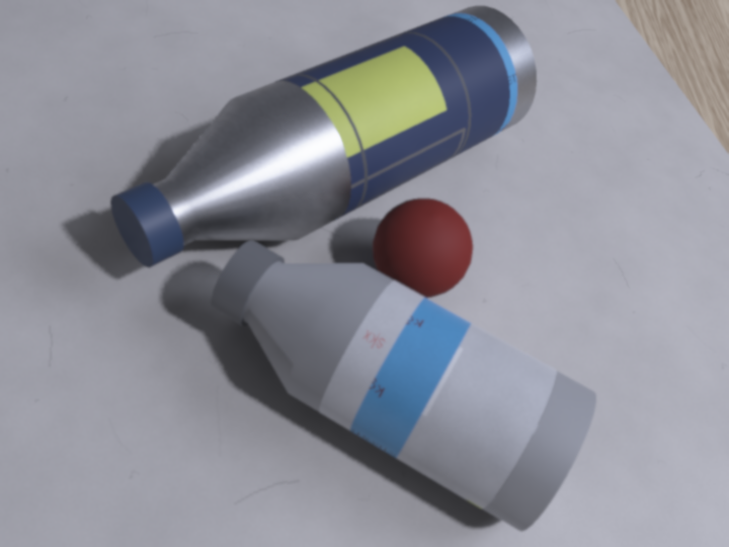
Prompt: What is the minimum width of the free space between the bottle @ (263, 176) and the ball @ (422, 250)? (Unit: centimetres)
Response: 1.0

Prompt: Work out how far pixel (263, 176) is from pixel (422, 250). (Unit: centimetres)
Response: 6.9

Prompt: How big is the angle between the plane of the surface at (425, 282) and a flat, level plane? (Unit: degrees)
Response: 80

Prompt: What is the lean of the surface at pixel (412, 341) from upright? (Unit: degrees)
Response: 79

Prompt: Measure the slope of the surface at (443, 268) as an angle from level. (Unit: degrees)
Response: 62

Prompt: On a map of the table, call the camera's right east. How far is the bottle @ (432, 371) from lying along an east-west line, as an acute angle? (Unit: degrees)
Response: 28

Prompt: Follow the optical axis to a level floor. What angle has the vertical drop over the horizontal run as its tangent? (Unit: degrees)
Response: 52

